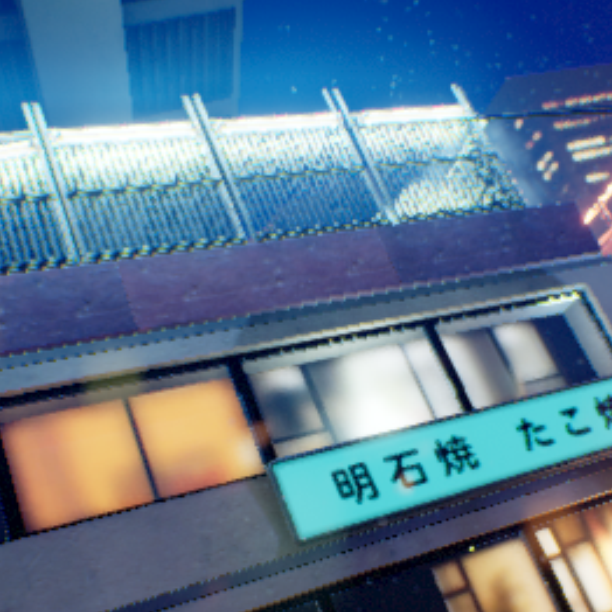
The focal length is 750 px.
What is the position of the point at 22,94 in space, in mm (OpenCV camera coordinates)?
(-7348, -5198, 21585)

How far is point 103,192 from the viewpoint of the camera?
10072mm

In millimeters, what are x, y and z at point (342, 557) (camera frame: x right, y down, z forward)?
(396, 2730, 7694)

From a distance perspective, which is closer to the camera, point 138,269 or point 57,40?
point 138,269

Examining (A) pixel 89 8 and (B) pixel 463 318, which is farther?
(A) pixel 89 8

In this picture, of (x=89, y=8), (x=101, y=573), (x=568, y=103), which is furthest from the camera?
(x=568, y=103)

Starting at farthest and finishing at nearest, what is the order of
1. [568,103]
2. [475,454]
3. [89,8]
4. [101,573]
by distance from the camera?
[568,103] > [89,8] > [475,454] > [101,573]

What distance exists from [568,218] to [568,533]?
4963 mm

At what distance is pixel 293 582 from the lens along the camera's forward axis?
7.41m

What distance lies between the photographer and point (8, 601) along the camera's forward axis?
6.72 meters

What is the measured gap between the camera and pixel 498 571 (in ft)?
28.4

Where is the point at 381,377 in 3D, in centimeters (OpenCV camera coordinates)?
(103, 102, 1000)

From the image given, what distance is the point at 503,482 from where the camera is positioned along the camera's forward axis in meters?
8.62

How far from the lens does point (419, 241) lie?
35.1 ft

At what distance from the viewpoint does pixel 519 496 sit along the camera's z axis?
28.4ft

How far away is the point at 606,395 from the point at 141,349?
604 cm

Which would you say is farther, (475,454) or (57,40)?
(57,40)

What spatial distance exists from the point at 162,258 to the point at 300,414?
2524 millimetres

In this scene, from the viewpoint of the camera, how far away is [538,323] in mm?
11249

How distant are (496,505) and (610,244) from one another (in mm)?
23646

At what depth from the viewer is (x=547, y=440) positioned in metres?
9.16

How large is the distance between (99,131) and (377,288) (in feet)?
13.5

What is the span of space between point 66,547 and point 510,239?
24.5ft
